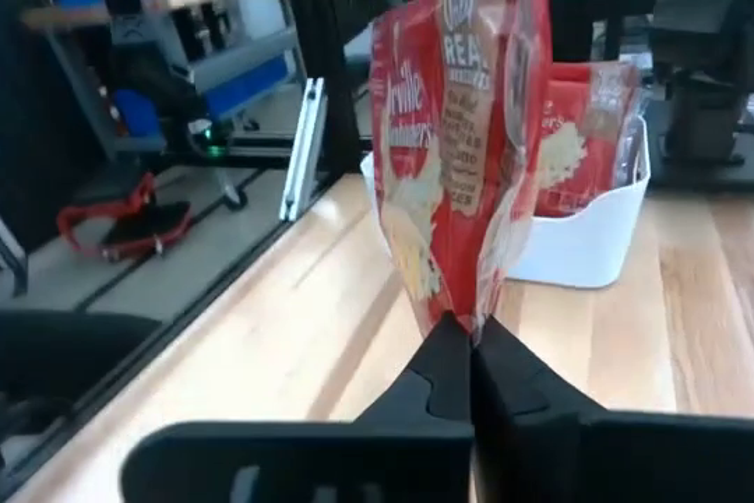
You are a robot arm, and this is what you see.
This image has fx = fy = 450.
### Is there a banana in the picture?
No, there is no banana in the picture.

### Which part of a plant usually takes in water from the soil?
The roots usually take in water from the soil.

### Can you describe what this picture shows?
A black gripper holds a red snack package above a wooden table, with a white bin holding more red packaging behind it and workshop-like equipment in the background.

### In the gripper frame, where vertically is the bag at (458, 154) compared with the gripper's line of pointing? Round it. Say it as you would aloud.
four centimetres up

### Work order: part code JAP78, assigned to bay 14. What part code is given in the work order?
The part code is JAP78.

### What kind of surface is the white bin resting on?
It is resting on a light wooden tabletop.

